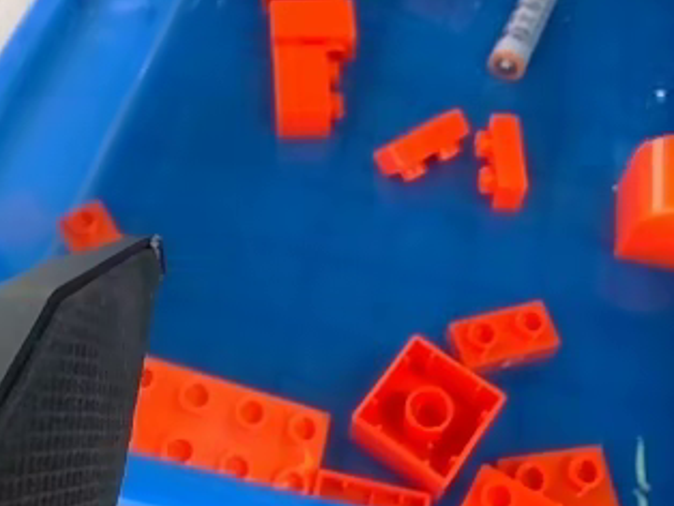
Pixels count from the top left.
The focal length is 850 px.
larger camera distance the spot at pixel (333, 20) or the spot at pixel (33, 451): spot at pixel (333, 20)
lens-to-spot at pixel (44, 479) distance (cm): 7.2
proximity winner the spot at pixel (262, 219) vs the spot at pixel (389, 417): spot at pixel (389, 417)
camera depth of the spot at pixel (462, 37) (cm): 30.8
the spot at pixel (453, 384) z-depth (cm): 22.4
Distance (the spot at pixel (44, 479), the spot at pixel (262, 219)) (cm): 19.8
